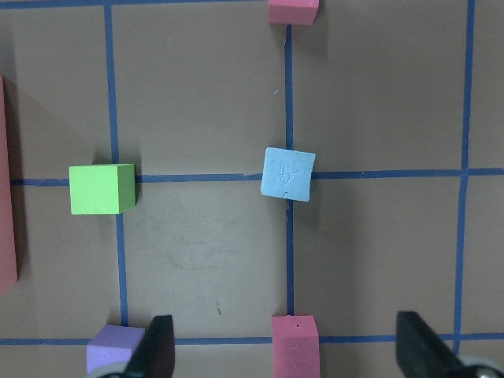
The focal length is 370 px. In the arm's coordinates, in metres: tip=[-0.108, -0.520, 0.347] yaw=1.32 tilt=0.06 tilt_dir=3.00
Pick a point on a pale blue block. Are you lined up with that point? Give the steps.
Pale blue block: at (287, 169)
Where the gripper would land: (266, 217)
Gap right in the image ≈ 0.025 m
Gap up in the image ≈ 0.066 m
Image right, in the arm's axes = (cos(yaw), sin(yaw)) = (cos(1.32), sin(1.32)) = (0.248, 0.969)
Image up, in the arm's axes = (-sin(yaw), cos(yaw)) = (-0.969, 0.248)
Move = gap right × image right + gap up × image up = 0.025 × (0.248, 0.969) + 0.066 × (-0.969, 0.248) = (-0.058, 0.041) m
Goal = tip + move = (-0.108, -0.520) + (-0.058, 0.041) = (-0.166, -0.479) m
Distance to move = √((-0.058)² + 0.041²) = 0.071 m
Lined up (within 0.02 m)? 0.071 ≥ 0.02, so no
